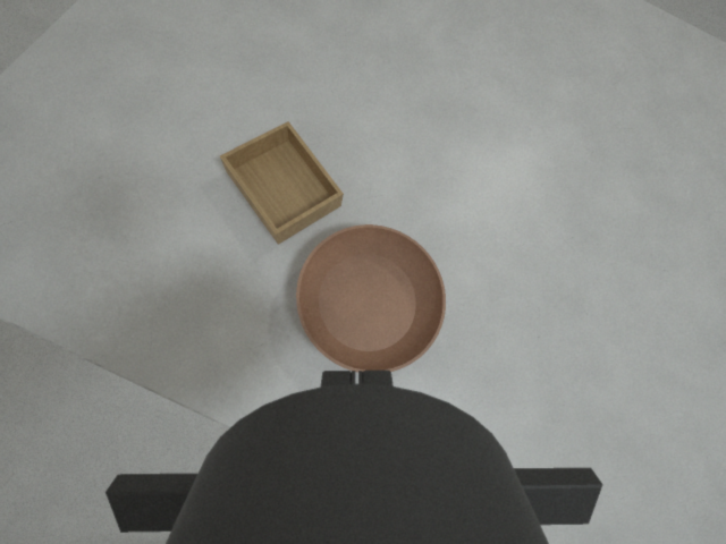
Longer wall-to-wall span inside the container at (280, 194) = 8.0 centimeters
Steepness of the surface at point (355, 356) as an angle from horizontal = 51°
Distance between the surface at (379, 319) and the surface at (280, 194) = 14.7 centimeters
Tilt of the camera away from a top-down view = 17°
